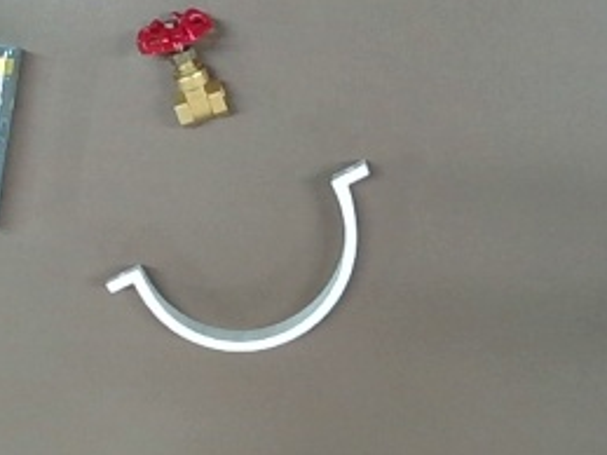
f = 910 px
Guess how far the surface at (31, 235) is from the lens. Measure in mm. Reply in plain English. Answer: Its depth is about 647 millimetres.
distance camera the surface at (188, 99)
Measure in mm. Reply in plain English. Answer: I'd say 604 millimetres.
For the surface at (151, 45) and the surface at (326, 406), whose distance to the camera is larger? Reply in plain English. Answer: The surface at (326, 406) lies farther out.
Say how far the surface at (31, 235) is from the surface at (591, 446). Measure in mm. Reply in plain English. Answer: Looks like 436 millimetres.
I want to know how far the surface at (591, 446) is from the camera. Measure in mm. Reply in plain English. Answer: Looks like 687 millimetres.
